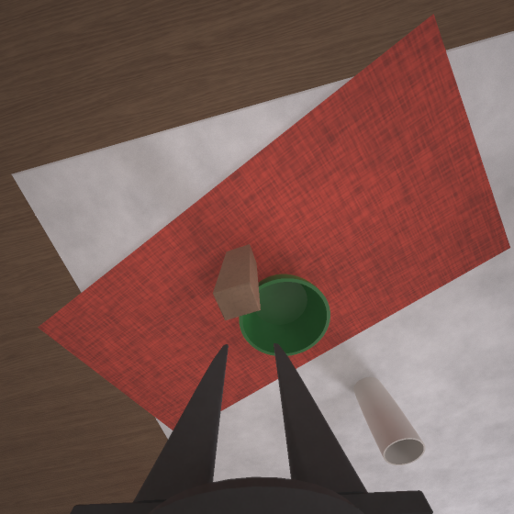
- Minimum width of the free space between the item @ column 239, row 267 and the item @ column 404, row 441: 21.5 cm
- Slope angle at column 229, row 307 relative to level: 0°
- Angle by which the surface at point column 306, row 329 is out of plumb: 20°
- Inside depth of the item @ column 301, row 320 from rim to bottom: 3.3 cm
